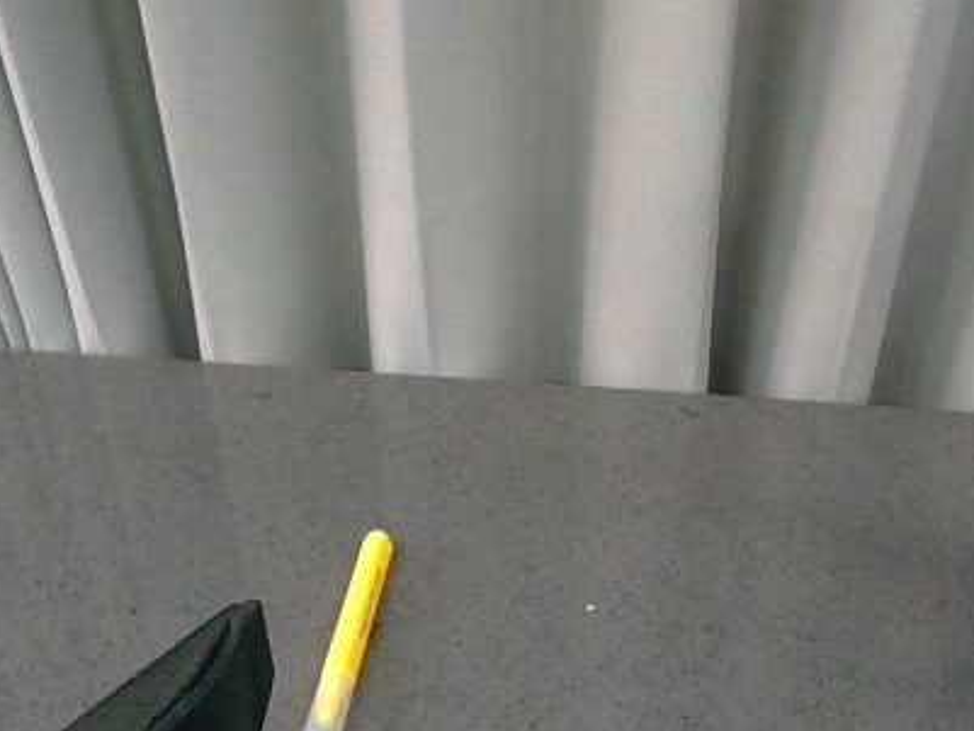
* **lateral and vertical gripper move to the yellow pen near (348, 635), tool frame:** 10.5 cm to the left, then 22.5 cm down
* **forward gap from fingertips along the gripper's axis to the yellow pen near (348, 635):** 25.7 cm
